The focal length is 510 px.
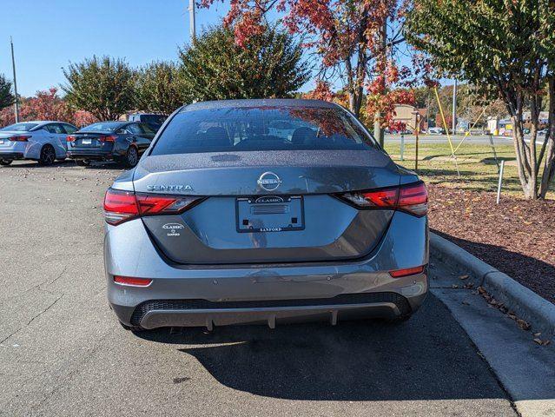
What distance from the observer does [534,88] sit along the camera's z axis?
7656 millimetres

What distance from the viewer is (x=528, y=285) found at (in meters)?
4.56

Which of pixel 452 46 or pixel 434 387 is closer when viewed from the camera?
pixel 434 387

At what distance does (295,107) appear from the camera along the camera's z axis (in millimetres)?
4133

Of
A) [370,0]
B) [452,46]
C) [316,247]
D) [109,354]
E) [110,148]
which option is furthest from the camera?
[110,148]

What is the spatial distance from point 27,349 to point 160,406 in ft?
4.21

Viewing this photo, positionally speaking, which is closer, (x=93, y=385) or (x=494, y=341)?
(x=93, y=385)

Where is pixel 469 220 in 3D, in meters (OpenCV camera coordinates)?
(2.73, 0.17, 7.26)

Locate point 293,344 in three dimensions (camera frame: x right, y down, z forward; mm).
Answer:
(112, 977, 3670)

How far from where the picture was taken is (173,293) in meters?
2.81

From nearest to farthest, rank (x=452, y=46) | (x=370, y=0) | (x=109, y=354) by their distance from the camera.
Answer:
(x=109, y=354) < (x=452, y=46) < (x=370, y=0)

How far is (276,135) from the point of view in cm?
353

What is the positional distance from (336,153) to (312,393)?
1439mm

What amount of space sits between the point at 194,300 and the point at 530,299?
2.67 metres

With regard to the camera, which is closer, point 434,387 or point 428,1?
point 434,387

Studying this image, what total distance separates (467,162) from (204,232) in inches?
640

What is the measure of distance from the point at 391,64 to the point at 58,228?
6326mm

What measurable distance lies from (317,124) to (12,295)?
10.4ft

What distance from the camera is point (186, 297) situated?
9.20 feet

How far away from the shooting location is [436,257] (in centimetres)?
568

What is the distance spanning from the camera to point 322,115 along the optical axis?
13.0 feet

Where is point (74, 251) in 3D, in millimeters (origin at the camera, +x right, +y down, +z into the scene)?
(-2474, 523, 6215)

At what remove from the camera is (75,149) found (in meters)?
16.3
